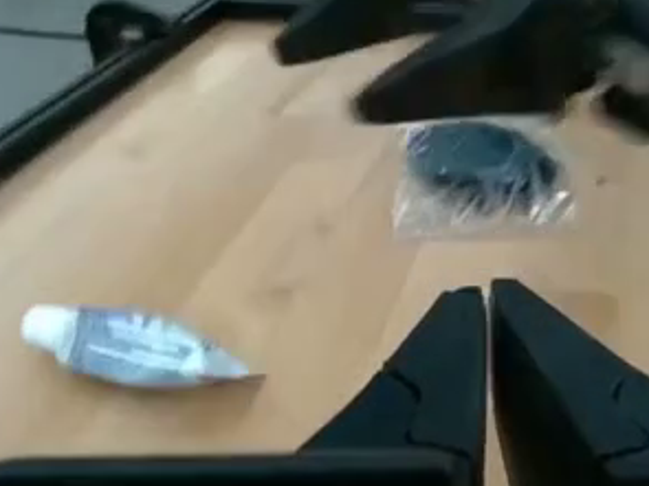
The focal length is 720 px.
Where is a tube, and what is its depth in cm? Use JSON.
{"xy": [133, 348], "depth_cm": 27.4}
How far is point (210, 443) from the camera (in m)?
0.261
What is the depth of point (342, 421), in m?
0.066
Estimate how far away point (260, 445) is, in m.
0.259
